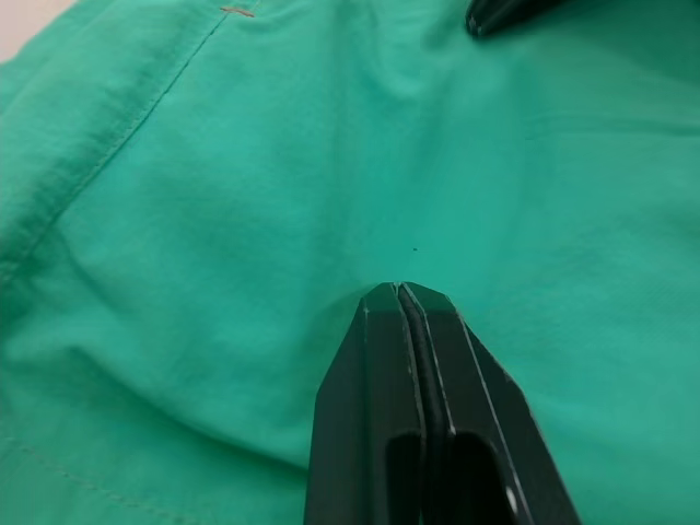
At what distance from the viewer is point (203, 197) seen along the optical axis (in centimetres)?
8.8

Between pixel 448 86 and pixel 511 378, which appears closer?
pixel 511 378

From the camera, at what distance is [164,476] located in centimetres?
8.0

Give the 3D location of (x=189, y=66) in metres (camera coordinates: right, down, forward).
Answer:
(-0.038, -0.046, 0.100)

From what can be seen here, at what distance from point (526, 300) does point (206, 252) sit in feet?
0.22

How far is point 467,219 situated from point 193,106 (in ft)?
0.23

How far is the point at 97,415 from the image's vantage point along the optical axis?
8.1 cm

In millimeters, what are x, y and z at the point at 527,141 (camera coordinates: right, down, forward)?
(46, -31, 110)

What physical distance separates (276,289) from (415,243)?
34 mm

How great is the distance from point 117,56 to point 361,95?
5.7 centimetres

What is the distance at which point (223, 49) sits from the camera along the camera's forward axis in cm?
10.4

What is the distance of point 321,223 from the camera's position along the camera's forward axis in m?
0.10

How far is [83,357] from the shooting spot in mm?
81

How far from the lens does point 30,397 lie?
81 mm

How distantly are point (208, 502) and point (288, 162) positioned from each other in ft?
0.23

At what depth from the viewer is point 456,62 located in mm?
119

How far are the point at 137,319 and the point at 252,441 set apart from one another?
0.03 metres

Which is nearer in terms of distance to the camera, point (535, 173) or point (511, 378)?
point (511, 378)

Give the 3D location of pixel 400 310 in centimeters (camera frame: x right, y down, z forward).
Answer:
(0.9, 0.8, 7.5)

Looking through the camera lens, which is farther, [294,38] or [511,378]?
[294,38]

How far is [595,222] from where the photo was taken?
0.10 metres
